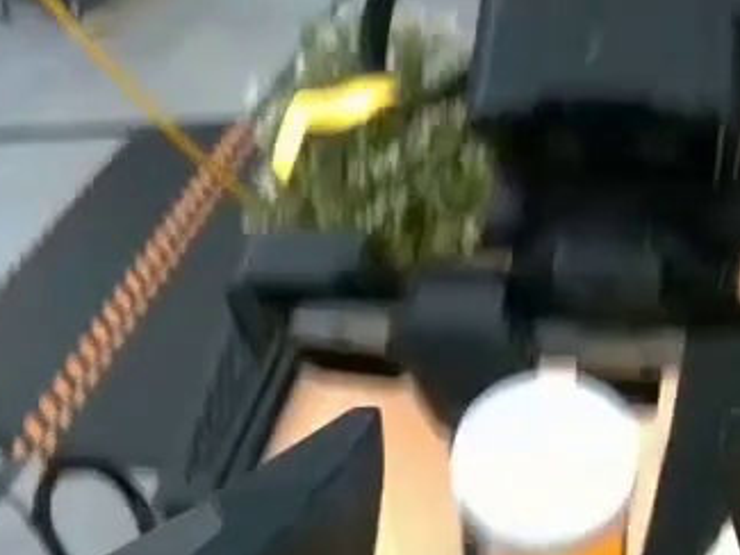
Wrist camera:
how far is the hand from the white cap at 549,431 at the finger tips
0.3 in in a straight line.
